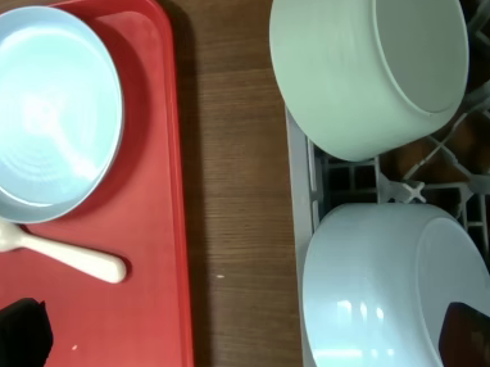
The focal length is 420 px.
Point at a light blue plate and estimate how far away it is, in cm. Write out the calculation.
Pixel: (32, 100)
Opposite edges: (32, 7), (32, 222)
Apparent size = 222 - 7 = 215 px
True size ~ 18.4 cm
Depth = focal length * true size / apparent size = 420 * 18.4 / 215 = 35.9 cm
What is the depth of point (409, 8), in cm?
19.1
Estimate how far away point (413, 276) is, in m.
0.175
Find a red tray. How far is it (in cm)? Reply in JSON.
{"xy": [121, 357], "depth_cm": 34.7}
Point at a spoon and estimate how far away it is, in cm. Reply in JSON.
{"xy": [1, 234], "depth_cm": 36.8}
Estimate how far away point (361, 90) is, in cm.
18.4
